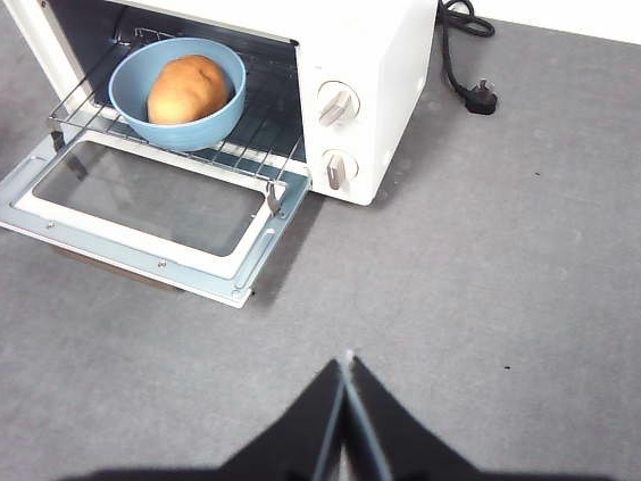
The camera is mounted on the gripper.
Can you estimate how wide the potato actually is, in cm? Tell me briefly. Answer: About 6.8cm, judging by the image.
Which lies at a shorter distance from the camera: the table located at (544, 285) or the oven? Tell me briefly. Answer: That would be the oven.
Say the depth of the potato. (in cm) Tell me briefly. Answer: Roughly 44.3cm.
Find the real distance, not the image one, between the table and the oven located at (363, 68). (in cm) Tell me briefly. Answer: I'd say 27.5cm.
